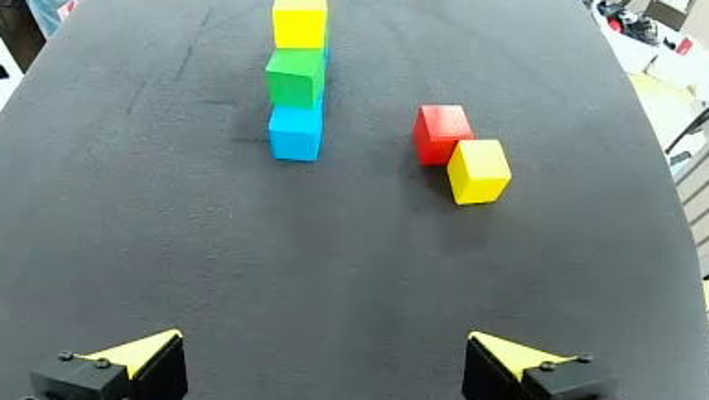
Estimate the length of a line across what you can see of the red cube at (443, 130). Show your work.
Physical span: about 4.0 cm
Edges: (443, 105), (443, 164)
Span in pixels = 164 - 105 = 59 px
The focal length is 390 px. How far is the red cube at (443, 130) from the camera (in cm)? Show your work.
Depth = focal length * physical span / span in pixels = 390 * 4.0 / 59 = 26.4 cm
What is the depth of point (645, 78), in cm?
148.6
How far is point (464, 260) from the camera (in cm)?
22.4
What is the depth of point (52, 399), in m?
0.060
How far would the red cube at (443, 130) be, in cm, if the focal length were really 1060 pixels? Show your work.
Depth = focal length * physical span / span in pixels = 1060 * 4.0 / 59 = 71.9 cm
